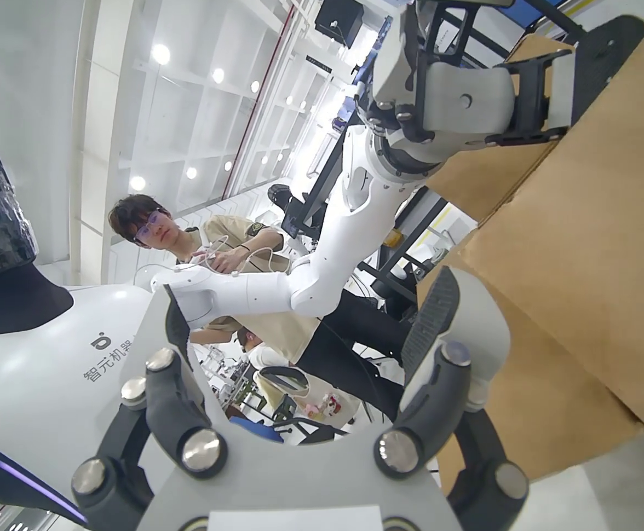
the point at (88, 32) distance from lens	2.36 meters
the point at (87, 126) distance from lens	2.83 meters
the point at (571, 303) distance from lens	0.17 meters
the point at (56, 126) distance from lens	2.68 meters
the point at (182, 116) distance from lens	3.72 meters
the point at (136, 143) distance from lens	3.37 meters
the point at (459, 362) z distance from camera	0.07 meters
